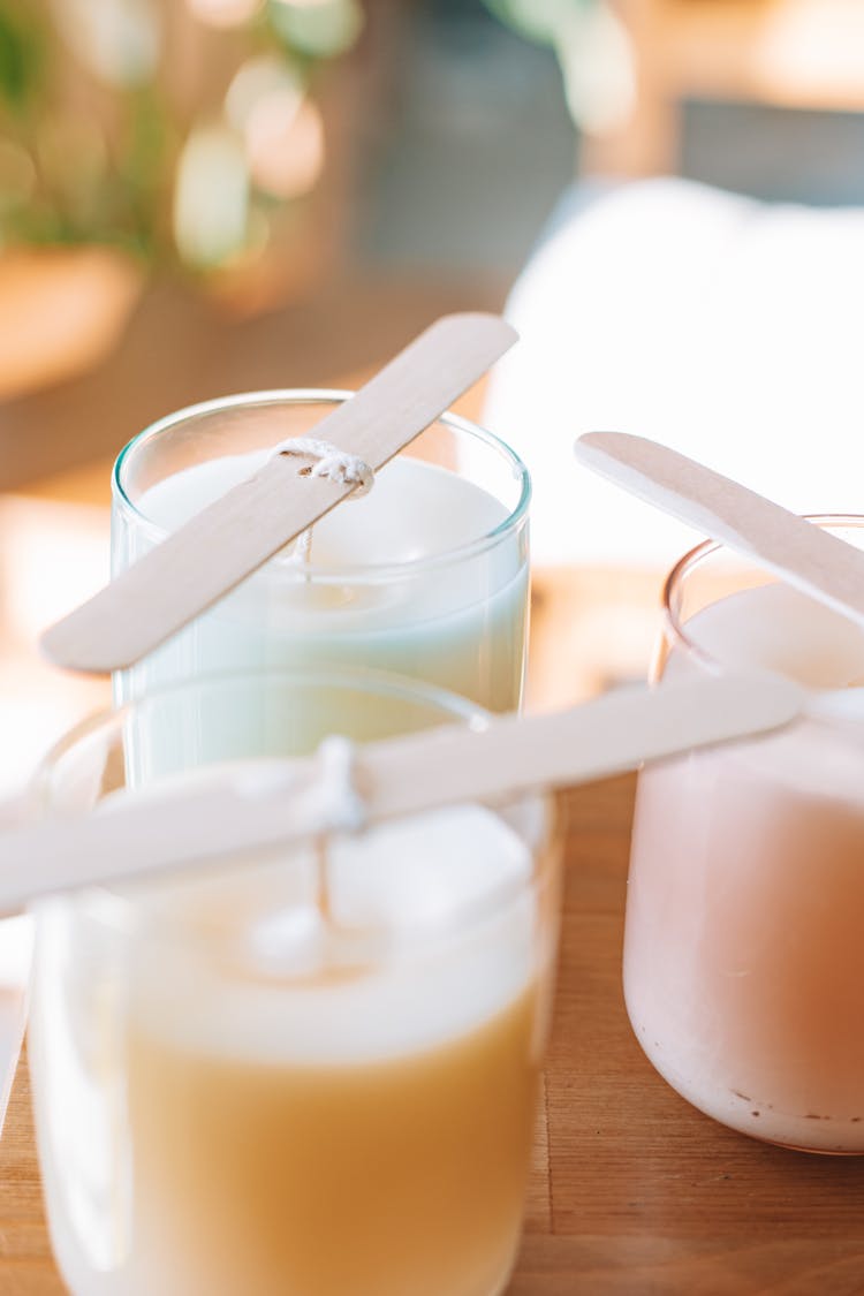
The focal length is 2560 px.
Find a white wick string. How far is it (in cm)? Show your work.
Pixel: (331, 469)
Opposite edges: (308, 561), (330, 442)
Size in the image = sqrt((330 - 308)^2 + (561 - 442)^2) = 121 px
Physical size: about 2.2 cm
Distance = focal length * physical size / size in the image = 2560 * 2.2 / 121 = 46.5 cm
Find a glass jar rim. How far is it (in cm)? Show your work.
Pixel: (333, 395)
Opposite edges: (127, 442), (523, 516)
Size in the image = sqrt((523 - 127)^2 + (516 - 442)^2) = 403 px
Physical size: about 7.8 cm
Distance = focal length * physical size / size in the image = 2560 * 7.8 / 403 = 49.5 cm
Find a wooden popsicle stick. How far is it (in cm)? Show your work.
Pixel: (273, 500)
Opposite edges: (55, 664), (502, 321)
Size in the image = sqrt((502 - 55)^2 + (664 - 321)^2) = 563 px
Physical size: about 9.9 cm
Distance = focal length * physical size / size in the image = 2560 * 9.9 / 563 = 45.0 cm
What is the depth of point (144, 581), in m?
0.43
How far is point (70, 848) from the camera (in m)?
0.37
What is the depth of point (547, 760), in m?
0.39
